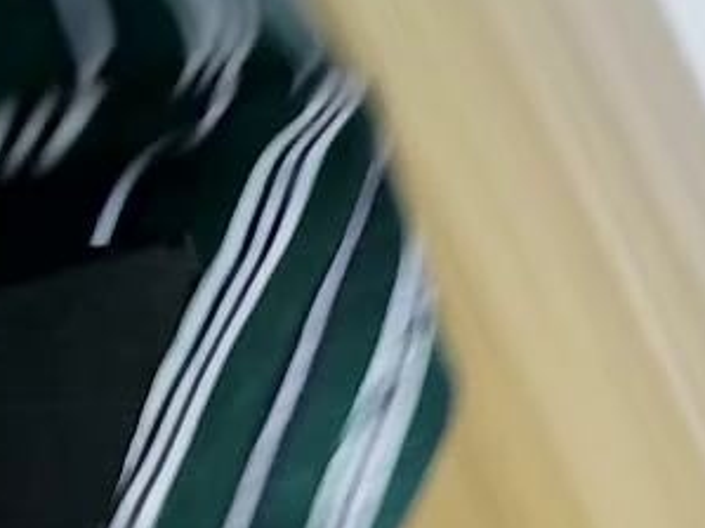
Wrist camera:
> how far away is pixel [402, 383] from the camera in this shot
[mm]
199
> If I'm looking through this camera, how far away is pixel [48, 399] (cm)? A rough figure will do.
8
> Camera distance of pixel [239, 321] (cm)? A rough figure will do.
16
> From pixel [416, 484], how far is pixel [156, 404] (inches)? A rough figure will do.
3
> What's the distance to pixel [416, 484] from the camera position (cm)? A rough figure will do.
19
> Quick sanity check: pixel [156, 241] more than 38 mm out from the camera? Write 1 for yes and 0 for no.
1
